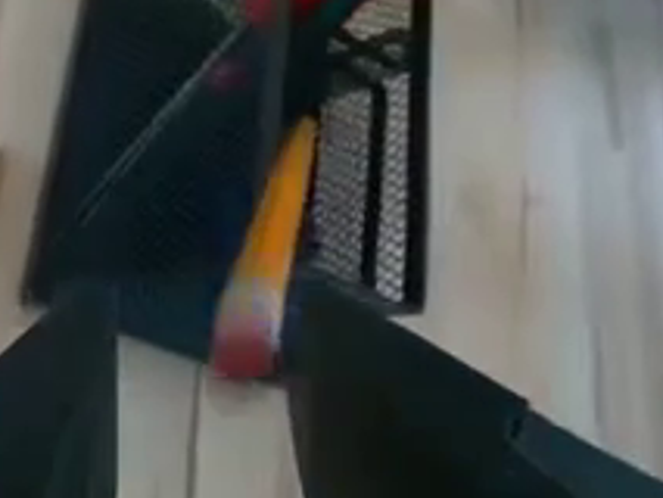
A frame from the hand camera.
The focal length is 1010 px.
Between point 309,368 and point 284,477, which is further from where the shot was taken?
point 284,477

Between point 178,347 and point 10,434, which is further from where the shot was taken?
point 178,347

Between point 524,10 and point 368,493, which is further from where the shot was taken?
point 524,10

